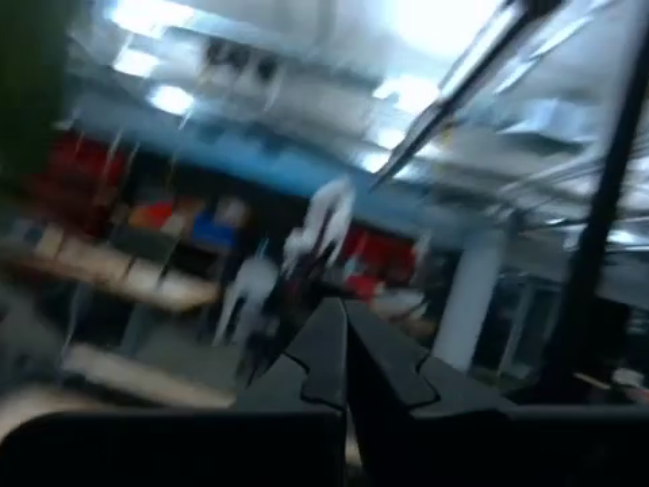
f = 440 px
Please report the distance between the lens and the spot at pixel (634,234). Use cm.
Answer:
488.2 centimeters
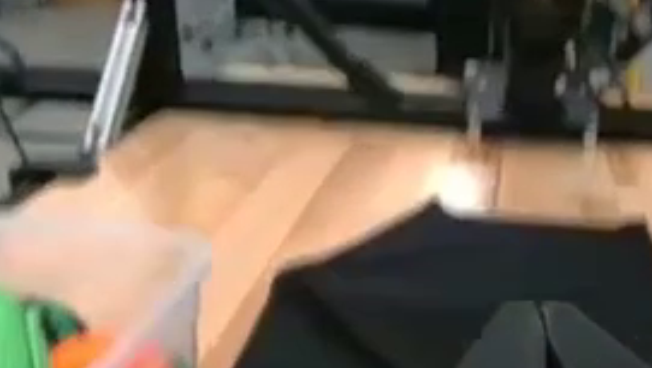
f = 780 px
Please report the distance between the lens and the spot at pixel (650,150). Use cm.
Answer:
68.0 centimeters
